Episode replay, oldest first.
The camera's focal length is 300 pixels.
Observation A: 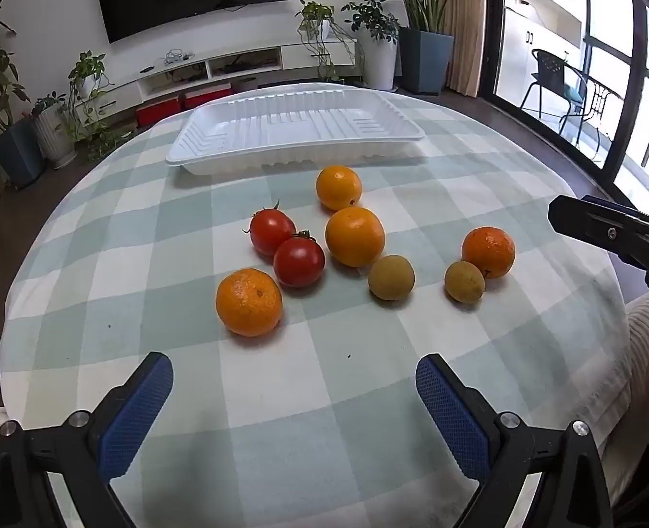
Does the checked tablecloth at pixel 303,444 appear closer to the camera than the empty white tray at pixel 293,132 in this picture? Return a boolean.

true

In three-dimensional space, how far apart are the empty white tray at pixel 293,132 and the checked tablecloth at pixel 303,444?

354 mm

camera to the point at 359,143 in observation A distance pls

283 mm

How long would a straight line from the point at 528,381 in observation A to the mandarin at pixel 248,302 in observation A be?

178 mm

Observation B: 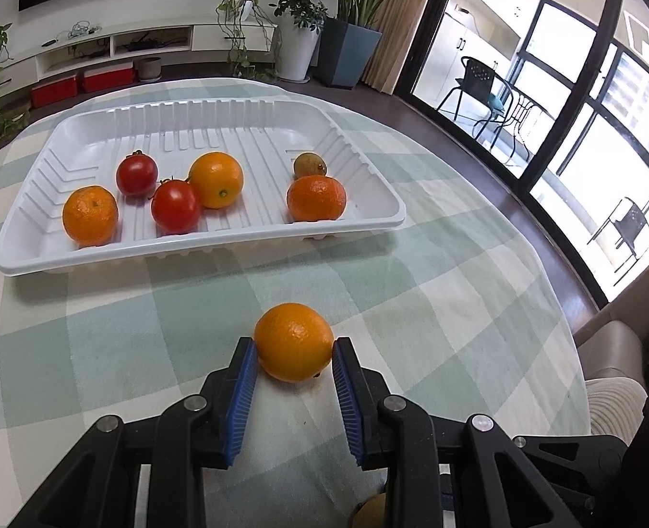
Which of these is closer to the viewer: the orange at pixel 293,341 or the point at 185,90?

the orange at pixel 293,341

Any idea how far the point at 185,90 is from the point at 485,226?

424 mm

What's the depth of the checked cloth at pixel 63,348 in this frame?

106 mm

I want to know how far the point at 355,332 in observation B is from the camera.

168 mm

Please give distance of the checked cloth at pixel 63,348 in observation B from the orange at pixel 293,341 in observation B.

125 mm

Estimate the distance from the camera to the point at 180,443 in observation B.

56 mm

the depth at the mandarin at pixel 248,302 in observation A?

156 mm

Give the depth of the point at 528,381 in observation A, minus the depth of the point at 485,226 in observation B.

-162 mm

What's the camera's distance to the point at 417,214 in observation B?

268 mm

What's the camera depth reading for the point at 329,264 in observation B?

196 mm

